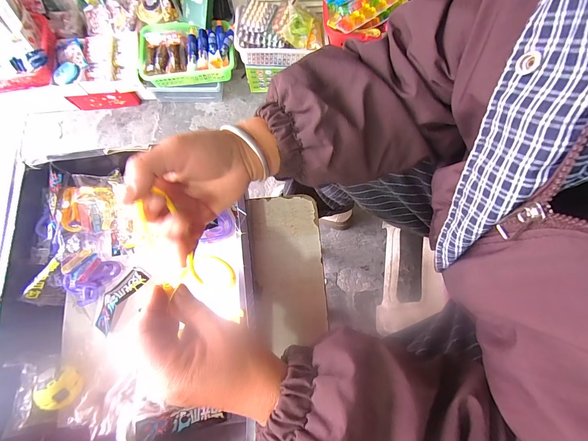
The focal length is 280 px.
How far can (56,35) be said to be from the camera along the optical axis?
0.821 metres

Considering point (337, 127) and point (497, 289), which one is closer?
point (497, 289)

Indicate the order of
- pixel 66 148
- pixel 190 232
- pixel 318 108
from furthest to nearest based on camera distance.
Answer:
1. pixel 66 148
2. pixel 190 232
3. pixel 318 108

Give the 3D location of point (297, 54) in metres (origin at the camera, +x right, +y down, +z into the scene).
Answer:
(0.009, -0.481, 0.814)

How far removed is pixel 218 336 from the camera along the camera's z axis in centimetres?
21.2

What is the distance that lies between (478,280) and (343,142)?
15.5 cm

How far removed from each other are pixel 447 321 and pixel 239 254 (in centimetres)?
28.7

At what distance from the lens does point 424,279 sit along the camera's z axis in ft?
1.787

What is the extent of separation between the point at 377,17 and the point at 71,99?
92.1 centimetres

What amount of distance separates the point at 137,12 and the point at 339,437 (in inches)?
44.66

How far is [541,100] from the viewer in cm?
13.7

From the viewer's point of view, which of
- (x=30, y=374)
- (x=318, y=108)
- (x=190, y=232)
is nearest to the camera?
(x=318, y=108)

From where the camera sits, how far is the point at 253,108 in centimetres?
91.3

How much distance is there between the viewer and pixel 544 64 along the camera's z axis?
13.8 centimetres

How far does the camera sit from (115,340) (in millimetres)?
353

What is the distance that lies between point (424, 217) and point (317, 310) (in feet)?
0.711

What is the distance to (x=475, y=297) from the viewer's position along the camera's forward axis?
0.664 ft

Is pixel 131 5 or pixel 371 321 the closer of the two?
pixel 371 321

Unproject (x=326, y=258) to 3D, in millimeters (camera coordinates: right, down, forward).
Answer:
(94, 109, 801)

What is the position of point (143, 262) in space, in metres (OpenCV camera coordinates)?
(-0.200, 0.056, 0.373)

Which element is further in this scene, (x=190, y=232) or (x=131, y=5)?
(x=131, y=5)

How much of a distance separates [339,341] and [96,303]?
0.323 meters

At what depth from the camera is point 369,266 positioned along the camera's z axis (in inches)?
31.21
